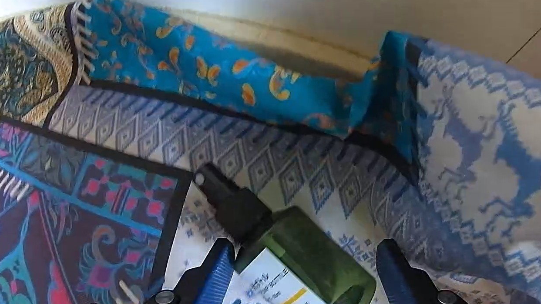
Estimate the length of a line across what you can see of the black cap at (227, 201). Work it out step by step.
Physical size ≈ 1.7 cm
Edge pixels: (215, 214), (242, 187)
Size in pixels = √((242 − 215)² + (214 − 187)²) = 38 px
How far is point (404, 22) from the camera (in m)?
0.105
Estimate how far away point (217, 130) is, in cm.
14.8
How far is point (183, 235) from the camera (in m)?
0.123
